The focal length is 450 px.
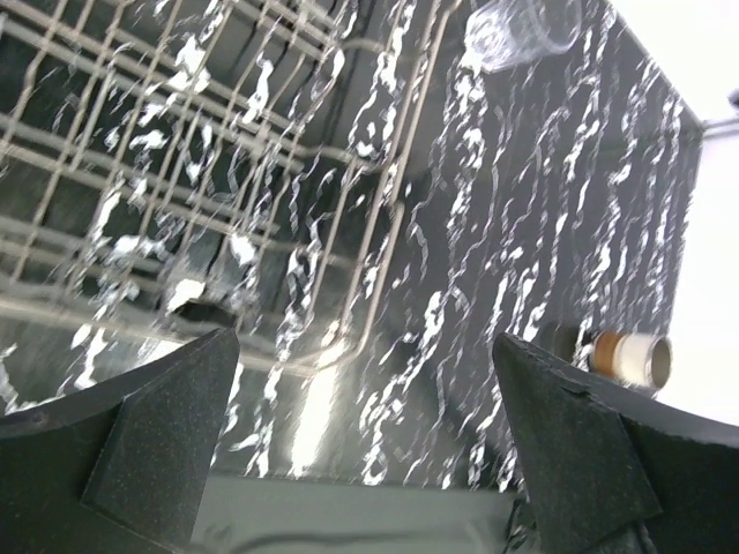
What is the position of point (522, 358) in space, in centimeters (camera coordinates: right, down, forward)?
(4.2, 2.1, 12.4)

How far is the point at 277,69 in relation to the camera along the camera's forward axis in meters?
0.37

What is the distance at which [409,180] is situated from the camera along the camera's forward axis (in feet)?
1.50

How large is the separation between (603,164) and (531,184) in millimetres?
175

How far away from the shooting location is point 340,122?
1.341ft

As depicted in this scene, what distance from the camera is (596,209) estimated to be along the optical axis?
65.6 cm

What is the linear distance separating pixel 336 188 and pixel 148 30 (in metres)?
0.18

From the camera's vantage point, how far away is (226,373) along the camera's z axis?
0.14 meters

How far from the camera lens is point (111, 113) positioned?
11.99 inches

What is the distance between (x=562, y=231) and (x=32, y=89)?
0.58m

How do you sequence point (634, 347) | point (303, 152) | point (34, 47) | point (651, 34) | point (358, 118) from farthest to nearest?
point (651, 34) → point (634, 347) → point (358, 118) → point (303, 152) → point (34, 47)

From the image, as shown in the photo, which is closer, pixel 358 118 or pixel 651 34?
pixel 358 118

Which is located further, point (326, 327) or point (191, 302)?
point (326, 327)

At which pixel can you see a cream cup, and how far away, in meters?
[629, 356], 0.618 meters

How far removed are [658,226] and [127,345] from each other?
82.0 centimetres

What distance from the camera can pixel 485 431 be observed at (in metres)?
0.54

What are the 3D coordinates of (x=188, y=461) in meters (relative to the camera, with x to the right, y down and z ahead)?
(-0.045, 0.044, 0.109)

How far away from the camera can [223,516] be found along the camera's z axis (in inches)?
14.23
